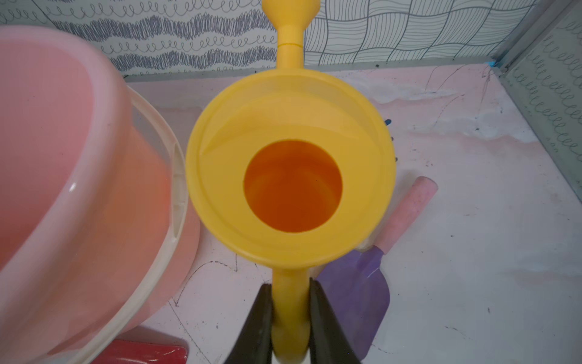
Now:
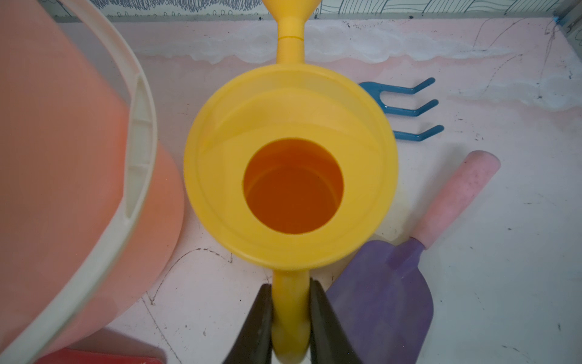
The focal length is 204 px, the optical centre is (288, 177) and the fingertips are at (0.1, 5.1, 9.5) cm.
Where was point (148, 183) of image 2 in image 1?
[185, 214]
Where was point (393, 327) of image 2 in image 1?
[360, 315]
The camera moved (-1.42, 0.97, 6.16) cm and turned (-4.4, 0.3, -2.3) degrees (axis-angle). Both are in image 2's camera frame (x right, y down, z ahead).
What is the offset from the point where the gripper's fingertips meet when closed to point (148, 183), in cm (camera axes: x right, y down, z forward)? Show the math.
In image 1: (185, 214)
Lens distortion: small
Corrected for the turn = (185, 214) rotated by (4.4, -0.3, 2.3) degrees = (184, 194)
Parallax in x = 184 − 148 = 36 px
Pixels from centre = 184 − 288 = -104 px
Depth = (focal length × move right − pixels from centre × move ahead) / parallax = (204 × (-1.42) − (-104) × 6.16) / 36 = (-289.68 − (-640.64)) / 36 = 350.96 / 36 = 9.7 cm
Right of the camera = (x − centre x) × depth / focal length = (148 − 288) × 9.7 / 204 = -6.7 cm
Down from the camera = (y − centre y) × depth / focal length = (183 − 177) × 9.7 / 204 = 0.3 cm
From the fingertips = (right, down, depth) − fingertips = (-6.7, 0.3, 9.7) − (0.1, 5.1, 9.5) = (-6.8, -4.8, 0.2) cm
Would the fingertips close on that exact spot? no
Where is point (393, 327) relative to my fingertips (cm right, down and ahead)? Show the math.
In image 1: (360, 315)
Lens distortion: small
Corrected for the turn = (360, 315) rotated by (4.4, -0.3, 2.3) degrees = (350, 296)
Parallax in x = 350 − 393 = -43 px
Pixels from centre = 350 − 288 = 62 px
Depth = (focal length × move right − pixels from centre × move ahead) / parallax = (204 × (-1.42) − 62 × 6.16) / (-43) = (-289.68 − 381.92) / (-43) = -671.6 / (-43) = 15.6 cm
Right of the camera ≈ 8.1 cm
Down from the camera ≈ 10.7 cm
From the fingertips = (right, down, depth) − fingertips = (8.1, 10.7, 15.6) − (0.1, 5.1, 9.5) = (8.0, 5.6, 6.1) cm
Would the fingertips close on that exact spot? no
